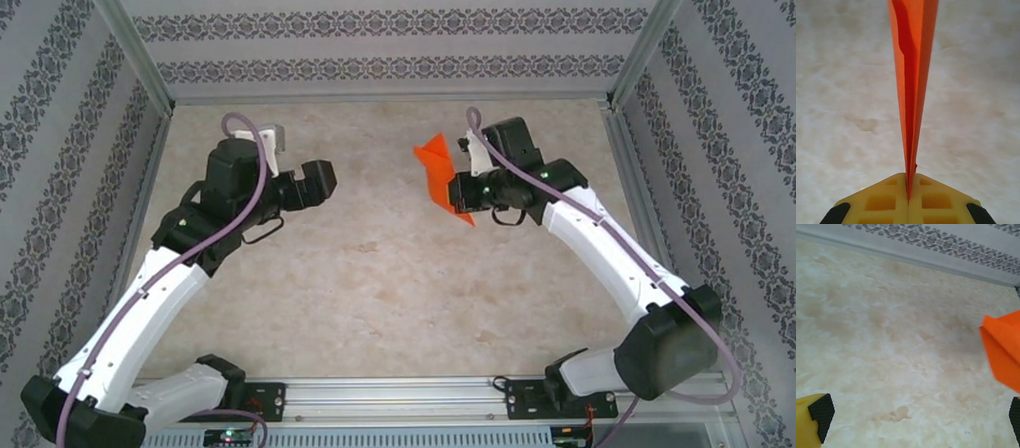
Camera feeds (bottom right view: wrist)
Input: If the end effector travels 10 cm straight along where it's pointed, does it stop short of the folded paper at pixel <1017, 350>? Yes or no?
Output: Yes.
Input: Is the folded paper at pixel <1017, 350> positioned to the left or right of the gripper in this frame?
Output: Hmm, right.
